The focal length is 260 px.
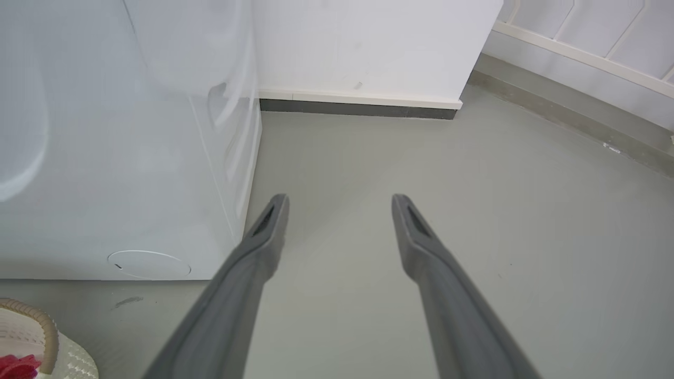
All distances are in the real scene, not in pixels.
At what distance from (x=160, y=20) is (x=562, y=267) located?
0.809 meters

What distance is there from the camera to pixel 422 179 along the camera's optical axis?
728 millimetres

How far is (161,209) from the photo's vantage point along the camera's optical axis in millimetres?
299

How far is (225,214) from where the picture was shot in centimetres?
40.0

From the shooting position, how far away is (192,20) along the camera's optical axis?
265mm

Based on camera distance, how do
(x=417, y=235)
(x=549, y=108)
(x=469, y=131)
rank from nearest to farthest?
(x=417, y=235)
(x=469, y=131)
(x=549, y=108)

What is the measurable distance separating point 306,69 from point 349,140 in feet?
0.834

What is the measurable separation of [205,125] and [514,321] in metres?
0.617

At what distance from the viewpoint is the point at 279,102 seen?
2.855ft

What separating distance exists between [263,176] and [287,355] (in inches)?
16.54

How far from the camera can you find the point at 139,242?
34.7 cm

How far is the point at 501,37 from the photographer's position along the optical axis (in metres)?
1.255

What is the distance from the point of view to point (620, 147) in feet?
3.016

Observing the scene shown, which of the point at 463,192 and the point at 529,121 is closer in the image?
the point at 463,192

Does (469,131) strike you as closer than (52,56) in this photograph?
No

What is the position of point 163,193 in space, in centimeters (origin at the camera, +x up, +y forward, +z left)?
(-0.8, 27.9, 18.6)

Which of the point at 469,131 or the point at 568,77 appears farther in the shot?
the point at 568,77

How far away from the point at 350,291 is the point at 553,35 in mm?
1425

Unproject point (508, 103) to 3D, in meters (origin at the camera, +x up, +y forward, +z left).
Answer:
(0.356, 1.100, -0.739)

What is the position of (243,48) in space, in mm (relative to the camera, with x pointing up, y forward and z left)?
(289, 539, 192)

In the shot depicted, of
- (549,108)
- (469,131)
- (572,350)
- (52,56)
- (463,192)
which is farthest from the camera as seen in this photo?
(549,108)

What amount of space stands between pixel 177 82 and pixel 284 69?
0.622 metres

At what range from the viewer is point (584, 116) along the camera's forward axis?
967mm
